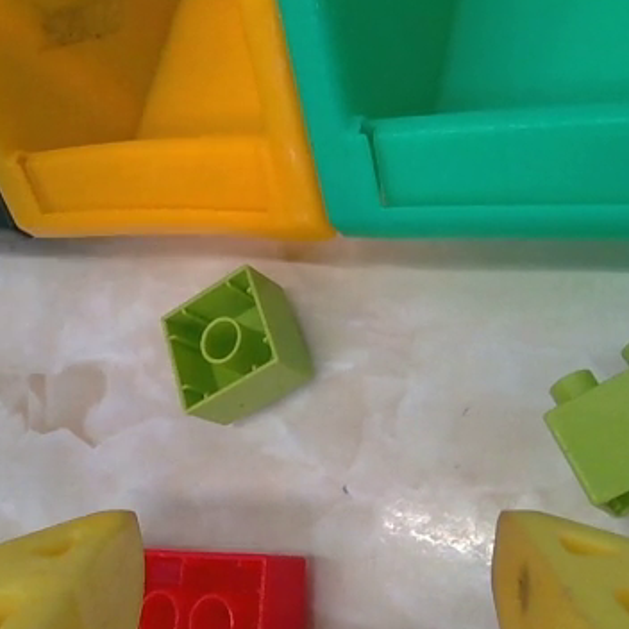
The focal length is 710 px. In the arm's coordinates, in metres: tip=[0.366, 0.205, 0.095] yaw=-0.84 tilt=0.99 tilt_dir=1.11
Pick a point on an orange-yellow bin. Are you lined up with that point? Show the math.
Orange-yellow bin: pixel (122, 81)
Where the gripper would land if lowered vertically: (498, 570)
Offset right in the picture ≈ -0.113 m
Offset up in the picture ≈ 0.170 m
Picture right, in the arm's axes = (cos(yaw), sin(yaw)) = (cos(-0.84), sin(-0.84)) = (0.667, -0.745)
Picture up, in the arm's axes = (-sin(yaw), cos(yaw)) = (0.745, 0.667)
Move = offset right * picture right + offset up * picture up = -0.113 * (0.667, -0.745) + 0.170 * (0.745, 0.667) = (0.051, 0.198) m
Goal = tip + move = (0.366, 0.205) + (0.051, 0.198) = (0.417, 0.403) m
Length of the move = sqrt(0.051^2 + 0.198^2) = 0.204 m
Lined up (within 0.02 m)? 0.204 >= 0.02, so no
